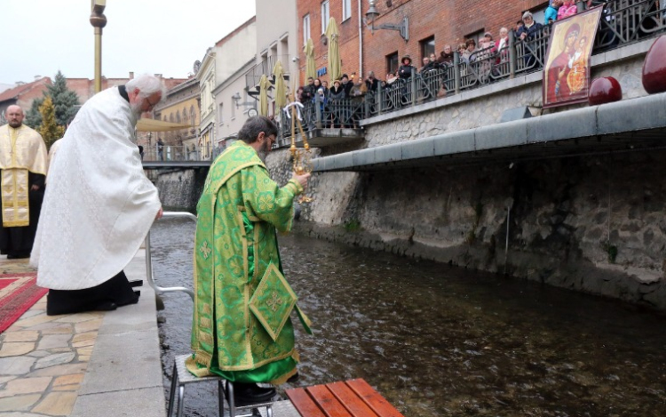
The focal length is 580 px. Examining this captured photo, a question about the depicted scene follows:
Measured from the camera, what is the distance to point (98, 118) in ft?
15.0

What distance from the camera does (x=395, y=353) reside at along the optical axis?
5621mm

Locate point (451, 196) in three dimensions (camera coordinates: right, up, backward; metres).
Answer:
(2.47, 0.24, -12.16)

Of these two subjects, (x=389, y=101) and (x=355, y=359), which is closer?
(x=355, y=359)

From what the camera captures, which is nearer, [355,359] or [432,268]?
[355,359]

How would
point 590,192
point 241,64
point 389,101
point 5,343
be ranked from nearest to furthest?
1. point 5,343
2. point 590,192
3. point 389,101
4. point 241,64

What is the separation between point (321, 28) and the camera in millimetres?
24344

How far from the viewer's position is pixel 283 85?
21.5m

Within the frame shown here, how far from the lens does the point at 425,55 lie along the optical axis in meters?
17.2

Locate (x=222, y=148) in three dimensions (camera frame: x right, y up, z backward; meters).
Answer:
(-6.35, 3.47, -33.53)

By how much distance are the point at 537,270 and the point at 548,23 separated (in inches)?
161

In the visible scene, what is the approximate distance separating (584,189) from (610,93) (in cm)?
156

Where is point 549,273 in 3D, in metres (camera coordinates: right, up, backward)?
(3.32, -0.99, -8.95)

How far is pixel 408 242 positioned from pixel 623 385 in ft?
27.8

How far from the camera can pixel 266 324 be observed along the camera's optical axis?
2918mm

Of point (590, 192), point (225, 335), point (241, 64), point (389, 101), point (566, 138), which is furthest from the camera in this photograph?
point (241, 64)

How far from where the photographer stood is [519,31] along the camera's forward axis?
35.7 ft

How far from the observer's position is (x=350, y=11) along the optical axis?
70.6 ft

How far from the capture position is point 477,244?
35.6 ft

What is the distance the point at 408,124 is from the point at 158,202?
10916 millimetres

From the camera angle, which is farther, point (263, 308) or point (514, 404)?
point (514, 404)

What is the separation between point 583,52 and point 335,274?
5.38 metres

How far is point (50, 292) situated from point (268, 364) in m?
2.74
